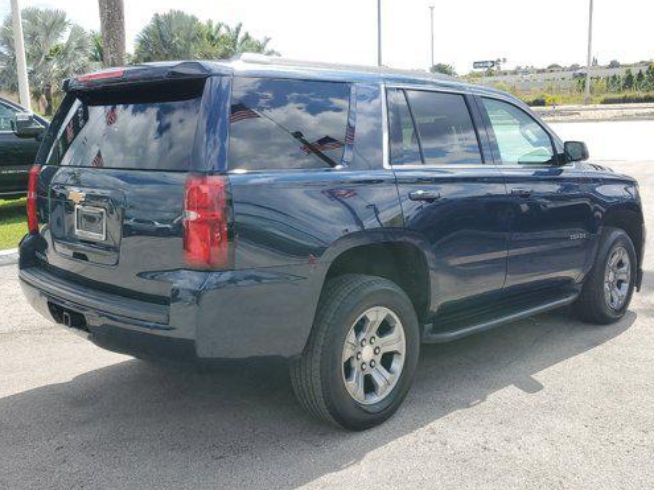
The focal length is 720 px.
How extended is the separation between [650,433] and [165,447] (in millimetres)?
2483

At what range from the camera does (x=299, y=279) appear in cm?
342

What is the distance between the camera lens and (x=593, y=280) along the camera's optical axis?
218 inches

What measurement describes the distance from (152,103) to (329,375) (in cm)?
162

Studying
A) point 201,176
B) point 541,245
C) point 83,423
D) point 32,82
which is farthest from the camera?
point 32,82

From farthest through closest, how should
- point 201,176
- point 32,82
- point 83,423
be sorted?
point 32,82, point 83,423, point 201,176

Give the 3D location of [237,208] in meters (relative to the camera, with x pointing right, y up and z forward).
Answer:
(-0.40, 0.17, 3.22)

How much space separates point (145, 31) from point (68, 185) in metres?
31.1

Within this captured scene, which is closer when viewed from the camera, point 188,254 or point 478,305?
point 188,254

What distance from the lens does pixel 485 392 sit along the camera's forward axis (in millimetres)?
4360

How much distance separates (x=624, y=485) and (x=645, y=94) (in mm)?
58183

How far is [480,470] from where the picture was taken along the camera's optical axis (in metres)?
3.43

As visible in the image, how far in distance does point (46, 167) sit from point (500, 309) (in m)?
2.93

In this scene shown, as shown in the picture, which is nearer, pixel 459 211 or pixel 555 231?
pixel 459 211

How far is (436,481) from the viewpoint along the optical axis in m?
3.34

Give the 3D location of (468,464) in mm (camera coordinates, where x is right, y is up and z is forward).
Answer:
(670, -1040, 3493)

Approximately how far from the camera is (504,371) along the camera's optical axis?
4706mm

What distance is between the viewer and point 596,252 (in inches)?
216

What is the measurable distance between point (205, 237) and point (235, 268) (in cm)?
20

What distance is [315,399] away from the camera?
3653mm

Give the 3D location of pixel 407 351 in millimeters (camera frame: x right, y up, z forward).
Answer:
(441, -586, 4004)

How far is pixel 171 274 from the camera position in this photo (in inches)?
129

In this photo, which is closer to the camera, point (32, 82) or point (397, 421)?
point (397, 421)
